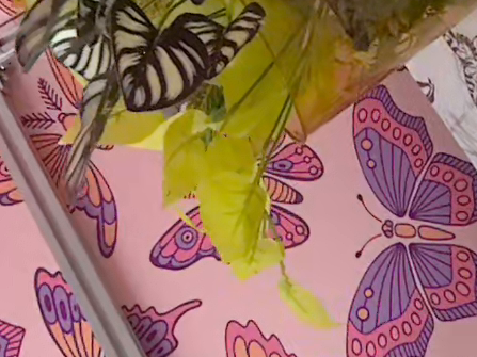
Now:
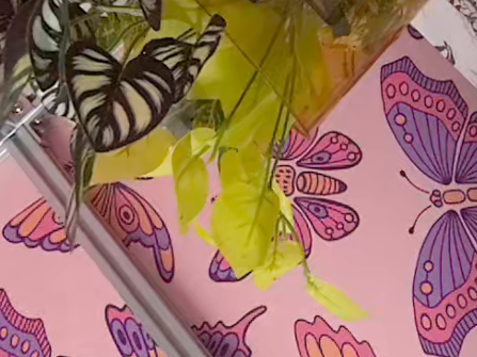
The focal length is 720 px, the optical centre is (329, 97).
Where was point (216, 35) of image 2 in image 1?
[254, 23]
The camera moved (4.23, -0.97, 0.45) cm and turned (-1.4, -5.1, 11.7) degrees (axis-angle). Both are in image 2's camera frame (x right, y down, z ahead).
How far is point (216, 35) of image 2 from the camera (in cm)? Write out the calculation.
In image 1: (254, 23)
Lens distortion: small, but non-square pixels can throw off triangulation
Depth ≈ 34.9 cm
